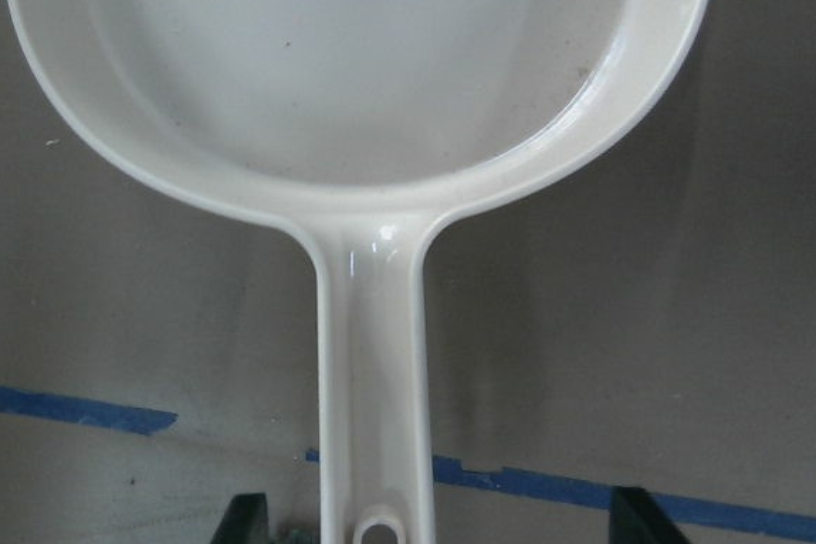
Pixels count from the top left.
Operator: State the gripper-frame displacement from the fingertips to the handle located at (375, 425).
Robot: 15 mm to the left, 12 mm up, 31 mm forward
